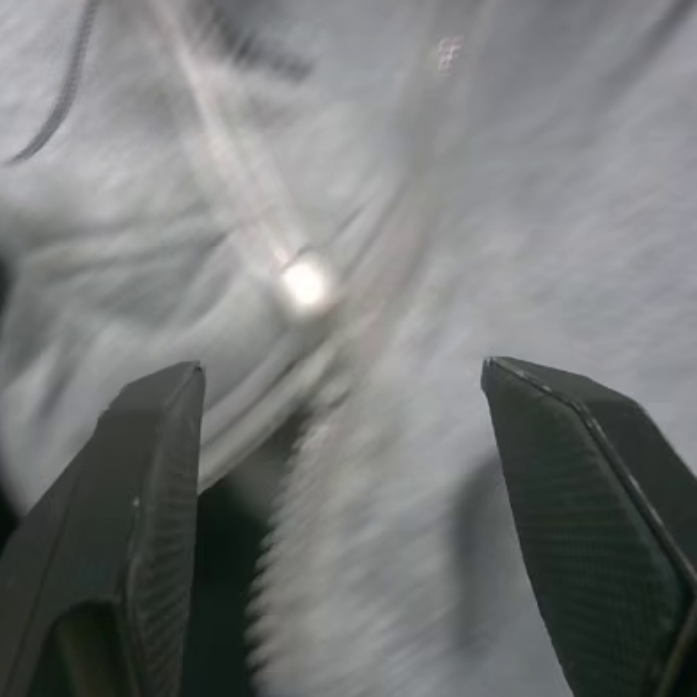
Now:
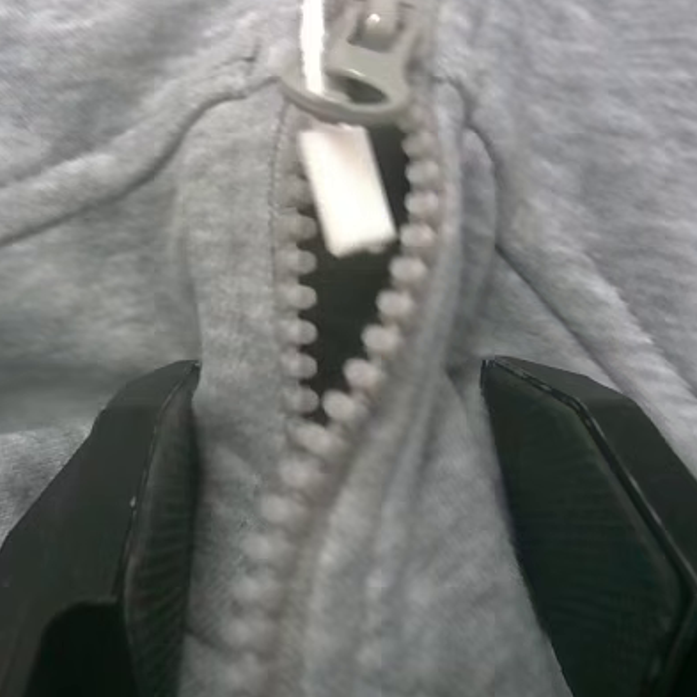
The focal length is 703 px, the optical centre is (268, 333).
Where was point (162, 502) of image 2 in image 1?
on the gripper
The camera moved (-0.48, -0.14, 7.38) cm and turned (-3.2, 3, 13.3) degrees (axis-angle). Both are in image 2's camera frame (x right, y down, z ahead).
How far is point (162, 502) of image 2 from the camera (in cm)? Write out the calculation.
Same point in image 1: it moves with the camera, so can't triangulate
Depth ≈ 7.0 cm
